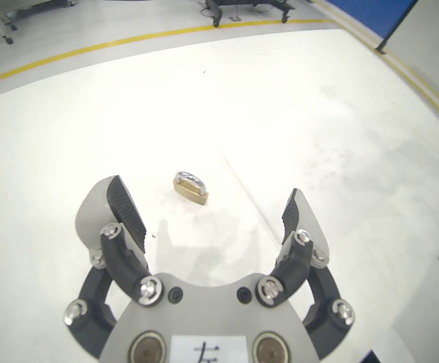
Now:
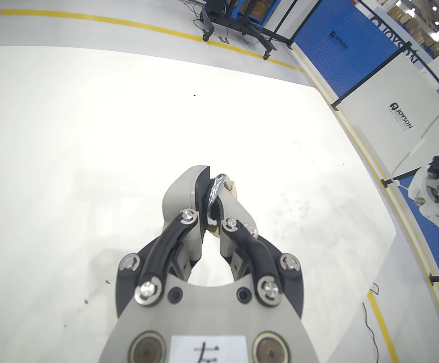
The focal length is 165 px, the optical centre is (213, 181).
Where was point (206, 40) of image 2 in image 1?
[217, 25]
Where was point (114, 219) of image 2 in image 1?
[151, 187]
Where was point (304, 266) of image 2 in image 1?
[353, 217]
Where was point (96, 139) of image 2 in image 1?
[128, 129]
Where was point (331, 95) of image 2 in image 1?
[373, 39]
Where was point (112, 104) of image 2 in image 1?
[135, 100]
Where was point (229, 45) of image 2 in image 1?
[242, 21]
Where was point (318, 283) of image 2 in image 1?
[375, 234]
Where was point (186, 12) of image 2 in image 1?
[192, 7]
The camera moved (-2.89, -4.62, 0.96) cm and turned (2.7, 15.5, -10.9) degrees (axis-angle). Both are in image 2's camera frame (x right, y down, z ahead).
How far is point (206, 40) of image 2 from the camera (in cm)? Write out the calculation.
In image 1: (217, 25)
Lens distortion: too large to triangulate
Depth ≈ 175.9 cm
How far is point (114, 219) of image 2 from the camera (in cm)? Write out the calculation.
In image 1: (151, 187)
Lens distortion: small
Without the rotation = (151, 187) rotated by (-2.7, -15.5, 10.9) degrees = (92, 178)
Parallax in y = 178 - 219 = -41 px
Pixels from centre = 178 - 181 = -3 px
Depth = (focal length · move down - pixels from centre · move ahead) / parallax = (165 · (-4.62) - (-3) · 0.96) / (-41) = (-762.3 - (-2.88)) / (-41) = -759.42 / (-41) = 18.5 cm
